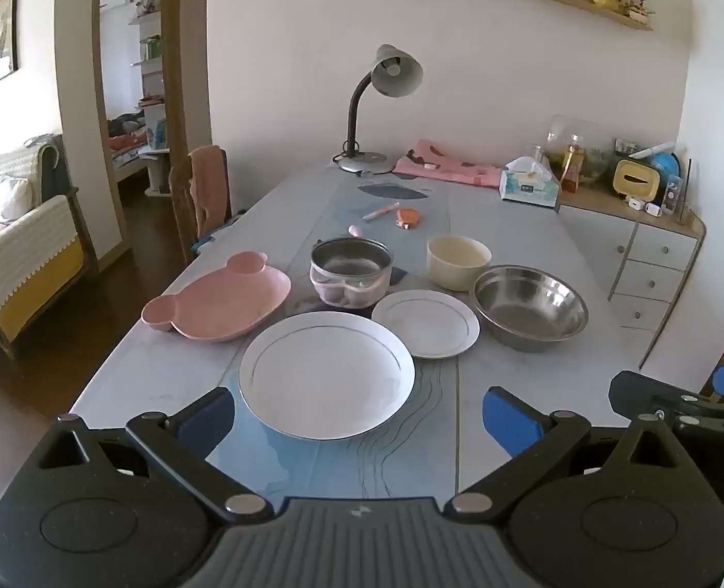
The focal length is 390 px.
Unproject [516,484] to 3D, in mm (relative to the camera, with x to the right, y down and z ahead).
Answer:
(30, 37, 64)

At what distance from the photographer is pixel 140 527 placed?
4.7cm

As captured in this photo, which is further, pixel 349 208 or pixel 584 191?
pixel 584 191

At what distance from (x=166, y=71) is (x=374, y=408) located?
310.6 centimetres

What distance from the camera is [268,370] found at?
0.460 meters

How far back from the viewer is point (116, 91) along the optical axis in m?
2.840

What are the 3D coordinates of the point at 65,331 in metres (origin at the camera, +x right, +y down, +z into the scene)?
(-1.539, 0.191, 1.562)

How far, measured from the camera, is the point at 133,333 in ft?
1.717

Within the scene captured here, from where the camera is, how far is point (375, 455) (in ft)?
1.269

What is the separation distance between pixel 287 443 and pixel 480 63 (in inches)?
51.72

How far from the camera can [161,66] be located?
2.514 m

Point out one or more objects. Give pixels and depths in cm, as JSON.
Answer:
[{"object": "large steel bowl", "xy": [531, 308], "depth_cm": 60.3}, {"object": "table", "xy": [539, 377], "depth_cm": 48.2}, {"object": "tissue box", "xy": [528, 187], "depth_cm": 99.1}, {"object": "large white plate", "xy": [325, 375], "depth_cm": 46.5}, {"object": "smaller white plate", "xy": [425, 323], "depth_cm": 57.4}, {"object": "pink bear-shaped plate", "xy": [218, 300], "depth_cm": 58.9}]

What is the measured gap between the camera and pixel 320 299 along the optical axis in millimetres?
617

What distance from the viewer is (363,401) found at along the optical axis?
43.5cm

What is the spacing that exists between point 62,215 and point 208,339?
1.781 m

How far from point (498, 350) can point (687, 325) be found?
1.084 meters

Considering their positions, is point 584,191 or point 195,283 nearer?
point 195,283

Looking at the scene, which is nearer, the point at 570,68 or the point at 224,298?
the point at 224,298
